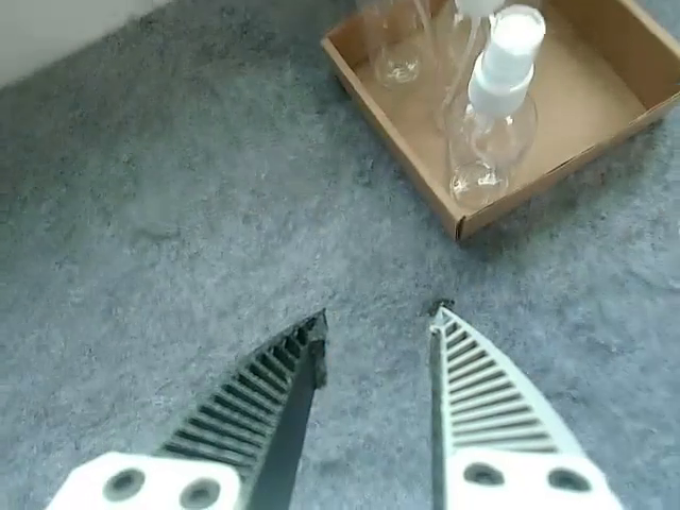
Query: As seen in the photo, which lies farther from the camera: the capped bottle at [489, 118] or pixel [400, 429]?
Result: pixel [400, 429]
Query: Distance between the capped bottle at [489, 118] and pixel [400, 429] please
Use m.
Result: 0.175 meters
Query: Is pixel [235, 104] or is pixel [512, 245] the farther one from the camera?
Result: pixel [235, 104]
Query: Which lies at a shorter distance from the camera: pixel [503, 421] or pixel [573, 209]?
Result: pixel [503, 421]
